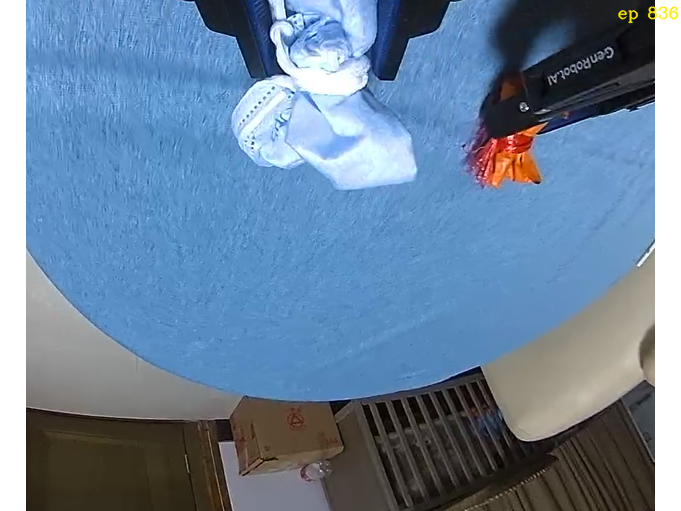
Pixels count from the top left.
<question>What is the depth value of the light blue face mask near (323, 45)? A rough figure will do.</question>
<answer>96 millimetres.</answer>
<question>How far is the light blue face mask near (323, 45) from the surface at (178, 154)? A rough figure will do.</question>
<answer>124 millimetres.</answer>
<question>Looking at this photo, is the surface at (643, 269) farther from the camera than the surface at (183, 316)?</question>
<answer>Yes.</answer>
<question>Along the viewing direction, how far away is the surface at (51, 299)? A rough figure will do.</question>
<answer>1135 millimetres.</answer>
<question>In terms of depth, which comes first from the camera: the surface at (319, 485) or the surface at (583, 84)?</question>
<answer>The surface at (583, 84).</answer>
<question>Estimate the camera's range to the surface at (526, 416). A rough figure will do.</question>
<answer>826 millimetres.</answer>
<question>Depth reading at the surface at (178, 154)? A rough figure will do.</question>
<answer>193 millimetres.</answer>
